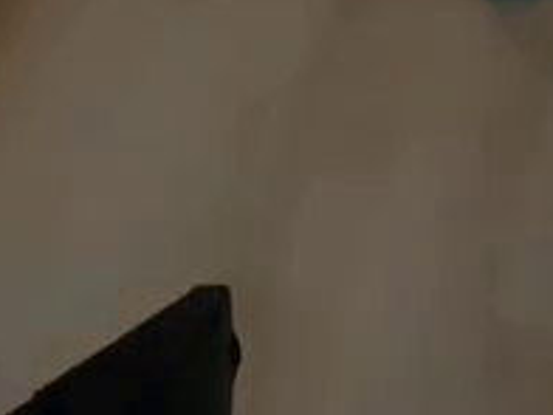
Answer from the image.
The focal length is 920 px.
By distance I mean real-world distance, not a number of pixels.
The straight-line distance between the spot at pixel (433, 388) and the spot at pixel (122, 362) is 0.239 meters.
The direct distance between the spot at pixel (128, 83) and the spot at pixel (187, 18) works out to 0.035 meters.
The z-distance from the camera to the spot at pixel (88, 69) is 0.348 meters.
